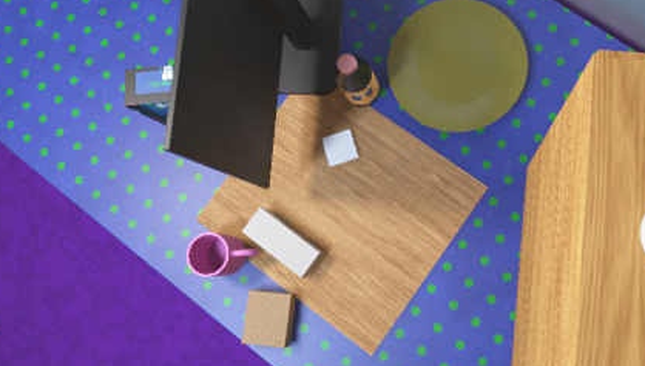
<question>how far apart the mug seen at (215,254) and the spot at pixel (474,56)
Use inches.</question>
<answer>22.8</answer>
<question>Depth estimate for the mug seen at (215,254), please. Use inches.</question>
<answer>46.7</answer>
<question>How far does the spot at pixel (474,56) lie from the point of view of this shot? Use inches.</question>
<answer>44.5</answer>
